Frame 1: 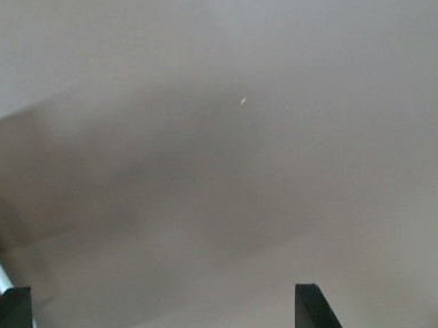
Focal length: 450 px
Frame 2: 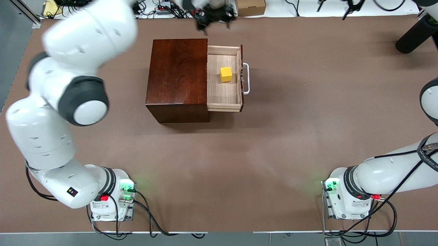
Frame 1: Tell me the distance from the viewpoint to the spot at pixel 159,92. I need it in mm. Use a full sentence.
From where the picture was taken, the spot at pixel 159,92 is about 558 mm away.
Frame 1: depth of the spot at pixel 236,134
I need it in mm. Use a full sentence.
The camera sees the spot at pixel 236,134 at a depth of 577 mm.
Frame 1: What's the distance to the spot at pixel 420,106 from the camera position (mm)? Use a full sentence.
The camera is separated from the spot at pixel 420,106 by 570 mm.
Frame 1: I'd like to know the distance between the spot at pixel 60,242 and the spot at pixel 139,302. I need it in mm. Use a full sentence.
The distance of the spot at pixel 60,242 from the spot at pixel 139,302 is about 144 mm.
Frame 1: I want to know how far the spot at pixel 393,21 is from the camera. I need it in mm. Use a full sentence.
Looking through the camera, the spot at pixel 393,21 is about 536 mm away.
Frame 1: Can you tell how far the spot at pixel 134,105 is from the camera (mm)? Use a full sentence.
Along the camera's viewing axis, the spot at pixel 134,105 is 563 mm out.
